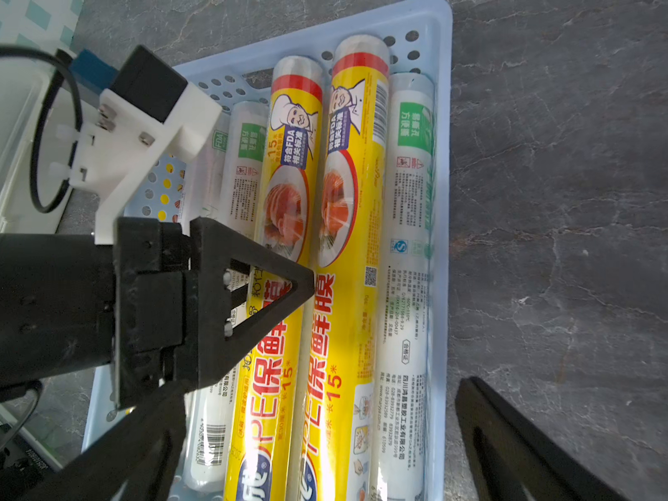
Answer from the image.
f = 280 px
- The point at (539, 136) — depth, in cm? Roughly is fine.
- 22 cm
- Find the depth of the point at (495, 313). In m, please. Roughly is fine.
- 0.21 m
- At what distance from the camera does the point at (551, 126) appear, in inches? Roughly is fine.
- 8 in
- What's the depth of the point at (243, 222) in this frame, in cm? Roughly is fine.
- 24 cm
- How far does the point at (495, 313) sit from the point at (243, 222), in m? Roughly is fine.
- 0.21 m
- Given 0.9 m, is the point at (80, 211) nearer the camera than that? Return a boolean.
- true
